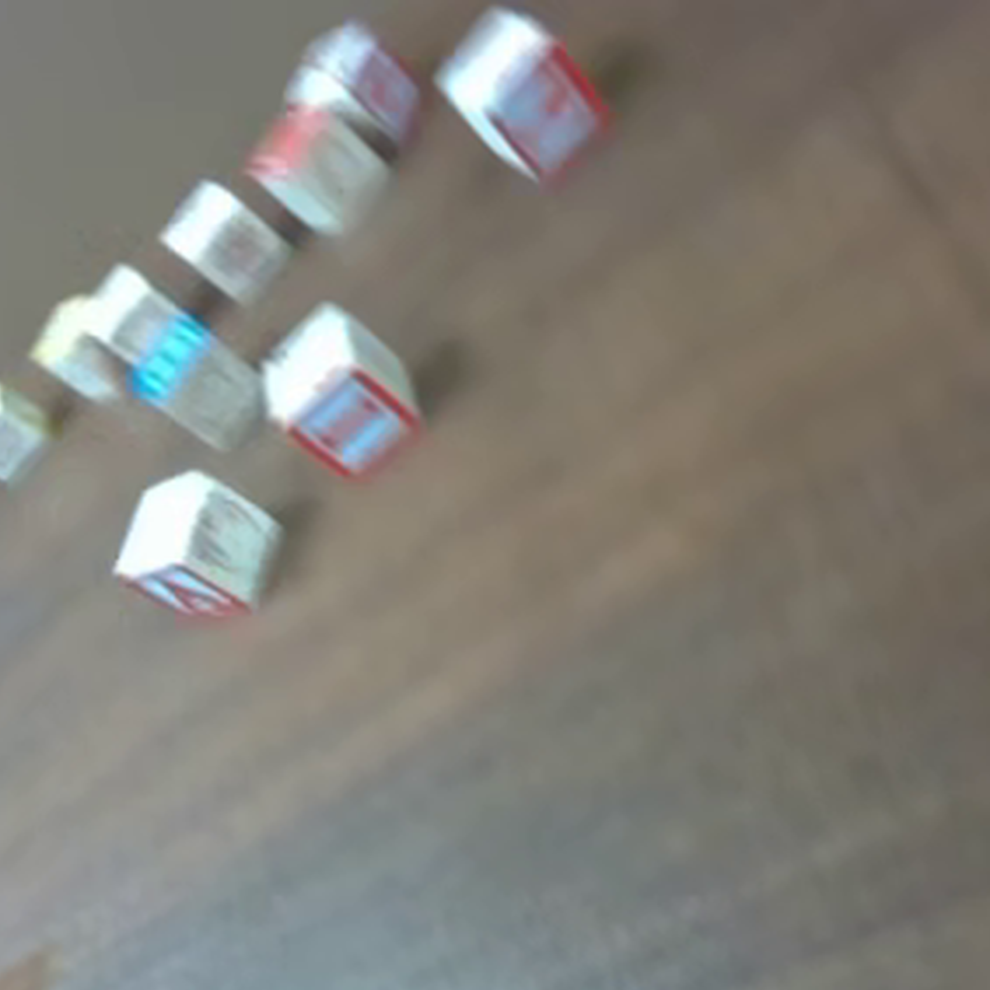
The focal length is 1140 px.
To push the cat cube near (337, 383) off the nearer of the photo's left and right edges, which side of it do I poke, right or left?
right

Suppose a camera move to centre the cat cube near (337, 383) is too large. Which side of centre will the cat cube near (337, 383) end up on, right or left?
right

